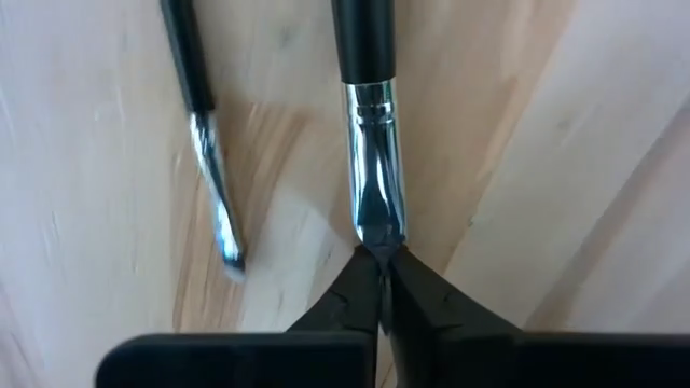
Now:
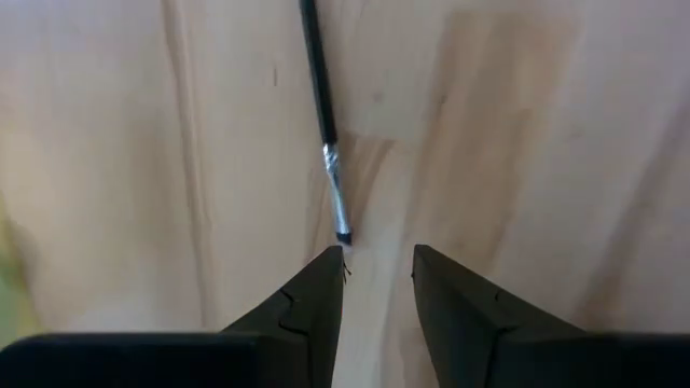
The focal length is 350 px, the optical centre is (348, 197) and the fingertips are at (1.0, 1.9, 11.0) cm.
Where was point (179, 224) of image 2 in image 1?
out of view
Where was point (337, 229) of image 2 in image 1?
[221, 251]
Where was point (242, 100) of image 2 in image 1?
out of view
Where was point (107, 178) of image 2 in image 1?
out of view
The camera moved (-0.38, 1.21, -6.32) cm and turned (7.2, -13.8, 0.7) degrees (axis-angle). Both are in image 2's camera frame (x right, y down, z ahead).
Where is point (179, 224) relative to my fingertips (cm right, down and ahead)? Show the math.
Same point in image 1: out of view, so can't triangulate
Estimated depth ≈ 17.1 cm
Right of the camera = (x - centre x) * depth / focal length = (179 - 348) * 17.1 / 350 = -8.3 cm
Down from the camera = (y - centre y) * depth / focal length = (224 - 197) * 17.1 / 350 = 1.3 cm
Offset = (right, down, depth) - fingertips = (-8.3, 1.3, 17.1) - (1.0, 1.9, 11.0) = (-9.3, -0.6, 6.1) cm
Between the fingers? no
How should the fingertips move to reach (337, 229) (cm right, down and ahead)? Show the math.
Same point in image 1: (221, 251)
Lens distortion: small
Without the rotation = (221, 251) rotated by (-7.2, 13.8, -0.7) degrees = (309, 294)
Disparity in y = 294 - 229 = 65 px
Pixels from centre = 294 - 197 = 97 px
Depth = (focal length * move down - pixels from centre * move ahead) / disparity = (350 * 1.21 - 97 * (-6.32)) / 65 = (423.5 - (-613.04)) / 65 = 1036.54 / 65 = 15.9 cm
Right of the camera = (x - centre x) * depth / focal length = (337 - 348) * 15.9 / 350 = -0.5 cm
Down from the camera = (y - centre y) * depth / focal length = (229 - 197) * 15.9 / 350 = 1.5 cm
Offset = (right, down, depth) - fingertips = (-0.5, 1.5, 15.9) - (1.0, 1.9, 11.0) = (-1.5, -0.4, 4.9) cm
Between the fingers? no
